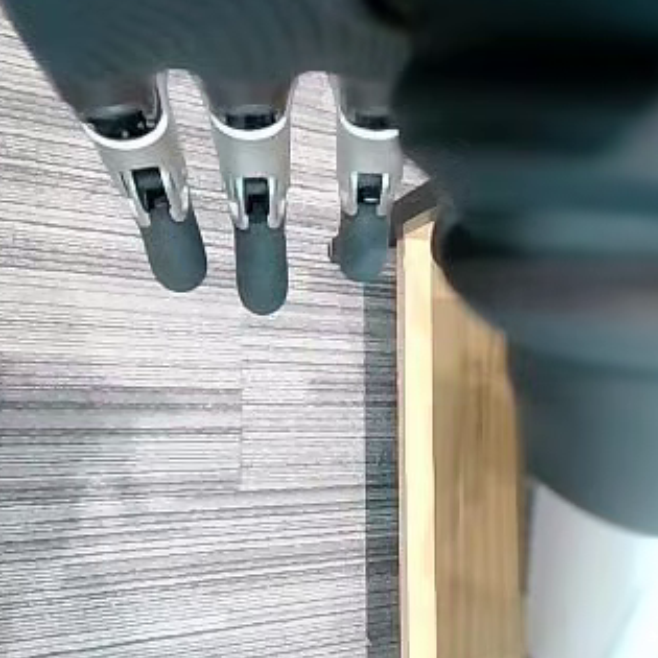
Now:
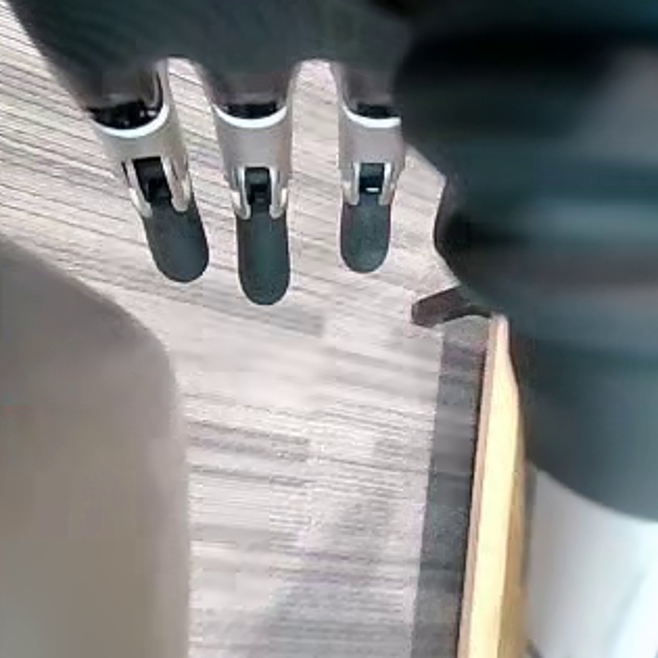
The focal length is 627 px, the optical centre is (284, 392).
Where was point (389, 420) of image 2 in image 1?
[322, 359]
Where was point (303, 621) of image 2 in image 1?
[258, 552]
